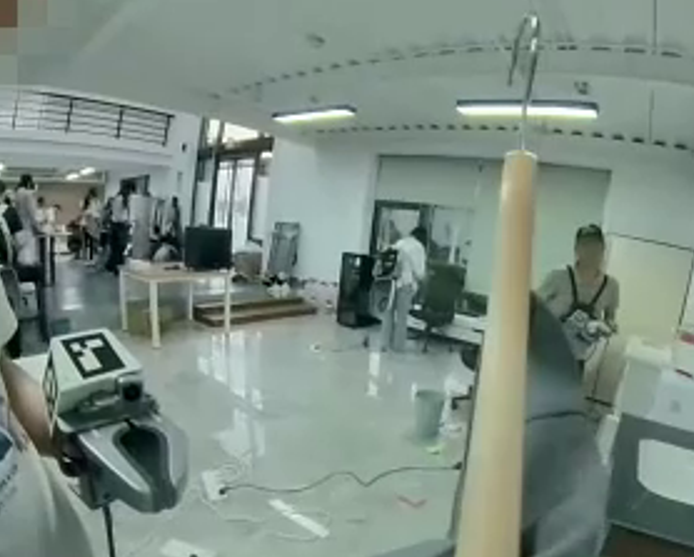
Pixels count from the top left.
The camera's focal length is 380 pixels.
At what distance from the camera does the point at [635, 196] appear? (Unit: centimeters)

approx. 324.8 centimeters

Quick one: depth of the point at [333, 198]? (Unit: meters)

approx. 5.595 meters

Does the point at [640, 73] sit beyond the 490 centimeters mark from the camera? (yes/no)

no

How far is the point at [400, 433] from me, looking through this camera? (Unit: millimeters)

approx. 2462 millimeters

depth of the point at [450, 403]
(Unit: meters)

approx. 2.962 meters

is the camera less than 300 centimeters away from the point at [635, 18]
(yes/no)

yes

